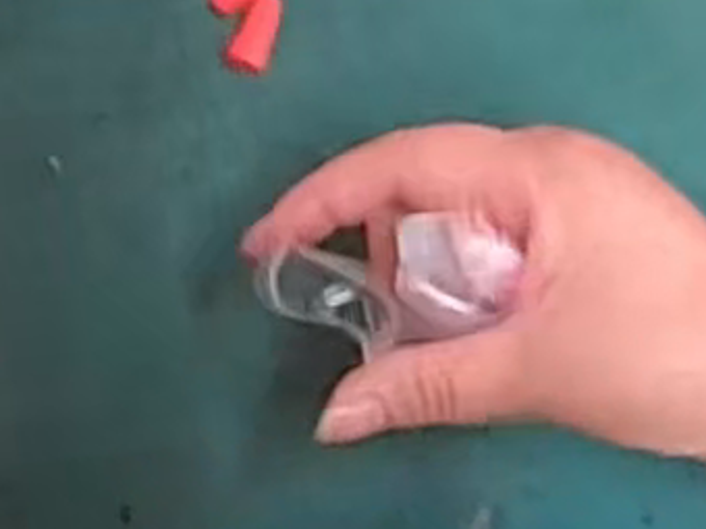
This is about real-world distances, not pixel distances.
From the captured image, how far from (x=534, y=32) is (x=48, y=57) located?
0.466 ft

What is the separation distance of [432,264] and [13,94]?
16.8 cm

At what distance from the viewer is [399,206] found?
37.9 centimetres

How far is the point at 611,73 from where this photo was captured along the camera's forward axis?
17.86 inches

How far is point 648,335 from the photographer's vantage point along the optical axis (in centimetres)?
36.6

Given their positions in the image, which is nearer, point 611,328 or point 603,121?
point 611,328

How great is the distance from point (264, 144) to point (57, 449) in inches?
4.16

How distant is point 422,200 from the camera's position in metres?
0.376

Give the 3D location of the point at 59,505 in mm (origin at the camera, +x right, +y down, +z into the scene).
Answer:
(-84, 69, 463)

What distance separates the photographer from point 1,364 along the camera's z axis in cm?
47.3

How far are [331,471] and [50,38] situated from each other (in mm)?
151

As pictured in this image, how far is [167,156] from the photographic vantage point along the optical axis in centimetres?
47.3

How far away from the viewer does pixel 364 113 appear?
18.24 inches

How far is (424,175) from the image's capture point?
37.6 cm

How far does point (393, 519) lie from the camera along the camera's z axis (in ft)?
1.467

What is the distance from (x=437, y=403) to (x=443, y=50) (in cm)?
13.0

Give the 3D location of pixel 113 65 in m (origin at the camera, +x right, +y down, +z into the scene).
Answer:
(-0.070, -0.058, 0.477)

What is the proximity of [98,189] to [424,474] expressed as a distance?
12.6 cm

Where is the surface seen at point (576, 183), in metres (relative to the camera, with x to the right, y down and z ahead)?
(0.051, -0.018, 0.371)
